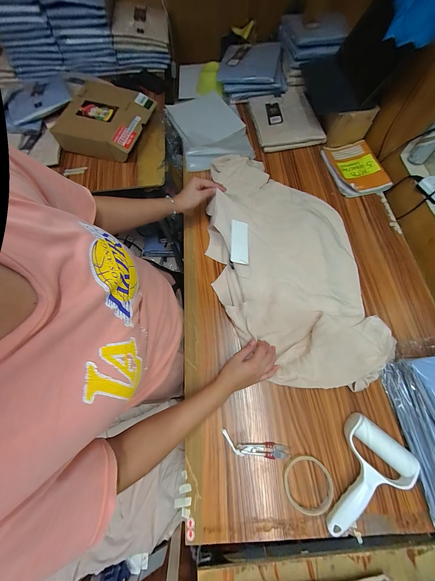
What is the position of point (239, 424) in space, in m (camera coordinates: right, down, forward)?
(0.046, 0.277, 0.433)

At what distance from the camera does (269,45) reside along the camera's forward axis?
0.82 m

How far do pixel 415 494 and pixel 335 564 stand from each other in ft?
0.64

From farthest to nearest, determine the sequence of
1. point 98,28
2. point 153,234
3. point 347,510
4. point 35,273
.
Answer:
point 153,234 → point 98,28 → point 347,510 → point 35,273

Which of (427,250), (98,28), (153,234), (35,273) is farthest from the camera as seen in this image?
(153,234)

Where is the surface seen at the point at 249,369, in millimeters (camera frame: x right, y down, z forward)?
(63, 156, 411)

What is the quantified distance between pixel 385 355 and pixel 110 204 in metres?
0.65

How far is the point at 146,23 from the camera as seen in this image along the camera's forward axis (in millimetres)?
881

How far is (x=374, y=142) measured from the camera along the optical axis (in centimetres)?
66.5

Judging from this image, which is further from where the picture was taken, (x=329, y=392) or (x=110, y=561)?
(x=110, y=561)

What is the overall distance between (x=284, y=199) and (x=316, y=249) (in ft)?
0.60

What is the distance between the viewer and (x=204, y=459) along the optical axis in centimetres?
41.1

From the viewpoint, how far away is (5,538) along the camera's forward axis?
15.7cm

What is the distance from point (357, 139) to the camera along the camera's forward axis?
70.1 centimetres

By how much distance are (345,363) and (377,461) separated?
0.18m

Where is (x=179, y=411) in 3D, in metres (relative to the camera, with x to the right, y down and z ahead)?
(-0.068, 0.219, 0.380)

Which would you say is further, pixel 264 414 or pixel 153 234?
pixel 153 234

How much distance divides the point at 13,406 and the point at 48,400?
0.071 feet

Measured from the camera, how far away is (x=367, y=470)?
1.188 ft

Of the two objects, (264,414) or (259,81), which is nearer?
(264,414)

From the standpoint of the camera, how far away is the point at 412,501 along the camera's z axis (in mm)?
384

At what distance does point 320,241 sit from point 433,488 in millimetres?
497

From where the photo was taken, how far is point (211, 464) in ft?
1.34
